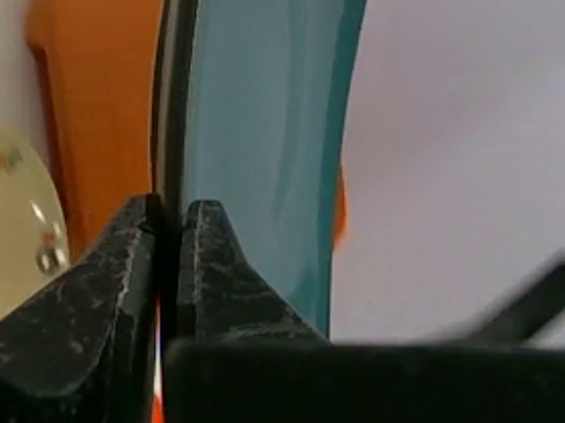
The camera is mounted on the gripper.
The real-world distance between the spot at (543,166) and the spot at (509,330) is approximately 59.9 cm.
In this image, the depth of the spot at (197,183) is roughly 15.0 cm.
As for the spot at (493,421) and the spot at (371,235), the farther away is the spot at (371,235).
The picture puts the spot at (509,330) at a depth of 37.2 cm.
Along the camera's viewing axis, the spot at (278,67) is 18.9 cm out.
The real-world distance between the spot at (371,235) and the spot at (493,421) is approximately 92.9 cm.
From the lens, the spot at (543,166) is about 92.9 cm away.
Along the camera's viewing axis, the spot at (531,189) is 93.1 cm out.
